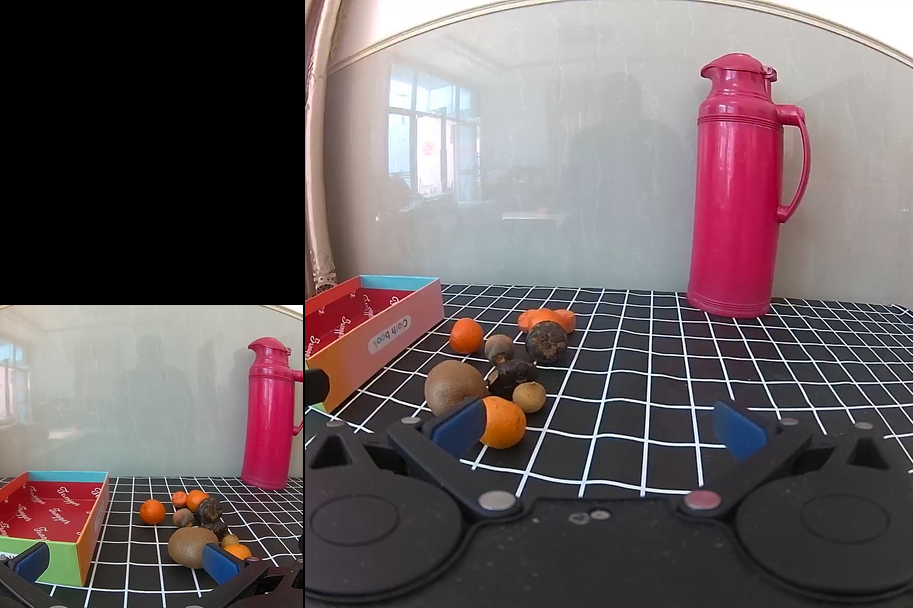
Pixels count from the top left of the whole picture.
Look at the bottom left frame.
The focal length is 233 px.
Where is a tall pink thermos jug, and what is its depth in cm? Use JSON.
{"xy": [272, 414], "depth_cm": 45.7}
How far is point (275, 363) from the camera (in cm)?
41.5
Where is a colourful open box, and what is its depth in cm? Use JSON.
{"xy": [40, 519], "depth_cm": 36.8}
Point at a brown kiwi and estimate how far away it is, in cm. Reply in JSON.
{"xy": [189, 546], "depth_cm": 25.0}
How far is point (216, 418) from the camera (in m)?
0.576
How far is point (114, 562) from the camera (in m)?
0.278
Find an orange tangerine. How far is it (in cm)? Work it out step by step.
Pixel: (152, 511)
Edge pixels: (139, 511), (165, 511)
Apparent size = 165 - 139 = 26 px
True size ≈ 4.1 cm
Distance = focal length · true size / apparent size = 233 · 4.1 / 26 = 36.7 cm
